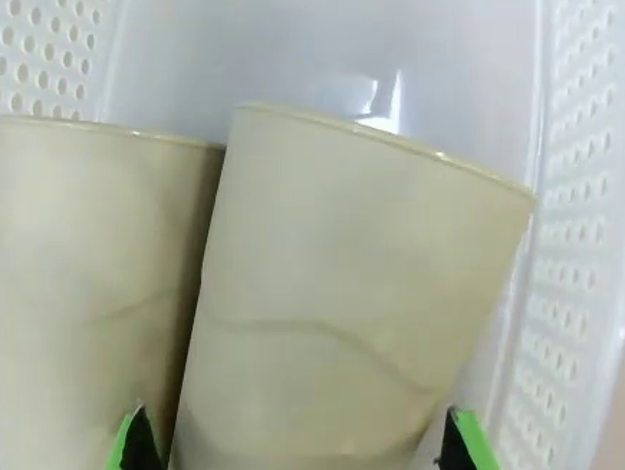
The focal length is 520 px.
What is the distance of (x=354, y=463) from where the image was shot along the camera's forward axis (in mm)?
121

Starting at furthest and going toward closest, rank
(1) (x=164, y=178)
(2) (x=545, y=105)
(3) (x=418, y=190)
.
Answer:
(2) (x=545, y=105)
(1) (x=164, y=178)
(3) (x=418, y=190)

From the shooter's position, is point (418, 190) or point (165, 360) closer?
point (418, 190)

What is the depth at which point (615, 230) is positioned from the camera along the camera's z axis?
110mm

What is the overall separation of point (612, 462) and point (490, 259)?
0.132 metres

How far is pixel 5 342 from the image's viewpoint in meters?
0.133

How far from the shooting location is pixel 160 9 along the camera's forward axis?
248 millimetres

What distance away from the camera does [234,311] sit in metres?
0.116

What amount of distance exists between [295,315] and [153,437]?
2.37 inches

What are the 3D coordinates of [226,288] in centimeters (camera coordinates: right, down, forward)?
(-2.0, 1.2, 11.9)

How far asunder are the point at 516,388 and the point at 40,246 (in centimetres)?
16.6

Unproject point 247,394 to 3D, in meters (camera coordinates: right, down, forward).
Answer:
(-0.015, 0.037, 0.117)

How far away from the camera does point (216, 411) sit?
122mm

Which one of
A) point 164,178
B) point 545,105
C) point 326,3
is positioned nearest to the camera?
point 164,178

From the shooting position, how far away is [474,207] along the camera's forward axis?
0.353 ft

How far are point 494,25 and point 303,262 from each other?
16.4 centimetres

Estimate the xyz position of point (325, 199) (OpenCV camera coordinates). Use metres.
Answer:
(0.003, -0.007, 0.106)

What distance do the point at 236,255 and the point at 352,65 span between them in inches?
5.35

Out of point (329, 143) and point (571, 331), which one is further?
point (571, 331)

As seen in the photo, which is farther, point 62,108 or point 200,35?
point 200,35

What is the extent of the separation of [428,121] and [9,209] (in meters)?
0.161

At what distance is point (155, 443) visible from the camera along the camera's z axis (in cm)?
13.4

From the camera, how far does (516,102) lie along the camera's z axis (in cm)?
20.3
